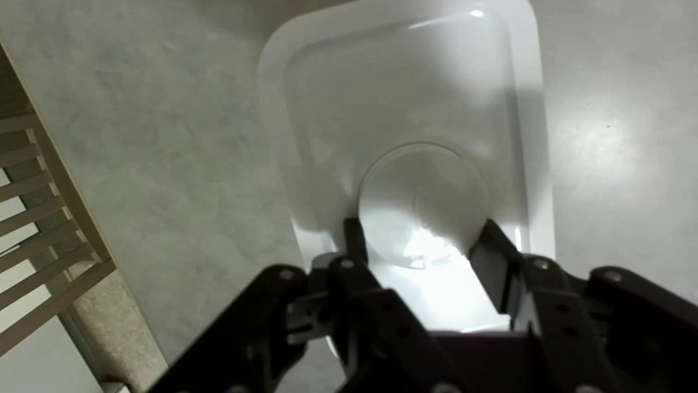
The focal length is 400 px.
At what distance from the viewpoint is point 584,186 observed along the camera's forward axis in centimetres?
36.7

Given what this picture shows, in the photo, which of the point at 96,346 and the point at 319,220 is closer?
the point at 319,220

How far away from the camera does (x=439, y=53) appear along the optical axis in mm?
152

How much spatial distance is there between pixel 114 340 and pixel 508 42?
238.0 centimetres

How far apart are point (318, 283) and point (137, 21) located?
407 millimetres

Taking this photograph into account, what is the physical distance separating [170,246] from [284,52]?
17.74 inches

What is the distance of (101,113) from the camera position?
1.540 feet

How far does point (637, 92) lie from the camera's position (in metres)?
0.325

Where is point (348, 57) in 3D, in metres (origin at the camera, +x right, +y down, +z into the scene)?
(-0.001, -0.055, 0.156)

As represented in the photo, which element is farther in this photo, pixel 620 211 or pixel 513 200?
pixel 620 211

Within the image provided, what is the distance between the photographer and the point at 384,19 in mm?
151

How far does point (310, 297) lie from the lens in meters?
0.115

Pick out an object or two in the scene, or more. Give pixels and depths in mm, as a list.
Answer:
- lid (403, 92): 157 mm

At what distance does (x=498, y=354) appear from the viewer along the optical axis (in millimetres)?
90

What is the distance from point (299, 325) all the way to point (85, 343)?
249.8 cm

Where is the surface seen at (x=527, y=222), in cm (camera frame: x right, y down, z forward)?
(7.6, 1.0, 17.2)

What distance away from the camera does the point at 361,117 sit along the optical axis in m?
0.161
